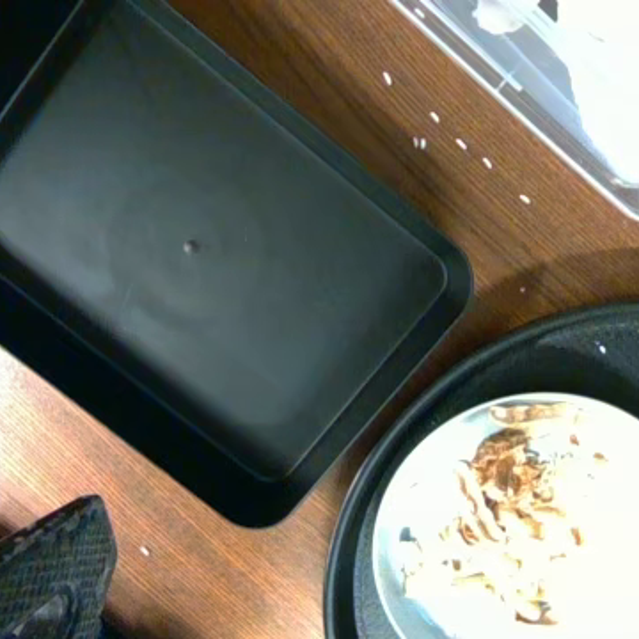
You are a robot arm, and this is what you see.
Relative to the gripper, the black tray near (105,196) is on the left.
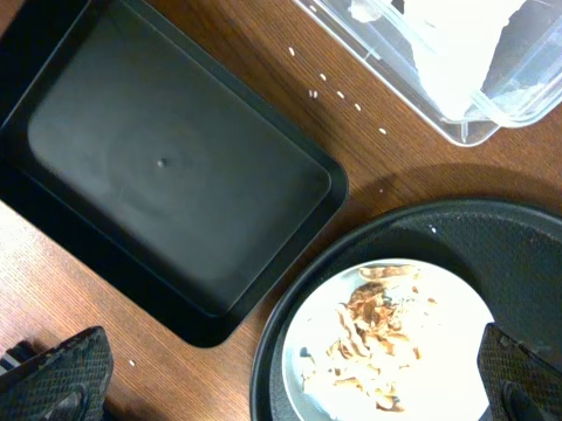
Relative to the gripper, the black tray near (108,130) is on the left.
